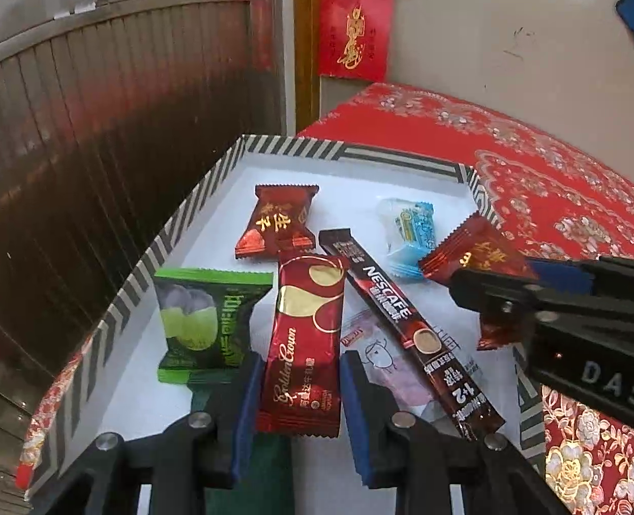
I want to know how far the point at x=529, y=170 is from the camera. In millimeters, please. 370 millimeters
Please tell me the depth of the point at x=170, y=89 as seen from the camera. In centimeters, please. 39.2 centimeters
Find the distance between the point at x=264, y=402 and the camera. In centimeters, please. 10.7 centimeters
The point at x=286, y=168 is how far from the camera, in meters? 0.293 meters
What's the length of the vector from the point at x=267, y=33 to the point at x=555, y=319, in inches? 28.4 inches
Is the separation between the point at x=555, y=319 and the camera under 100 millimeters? yes
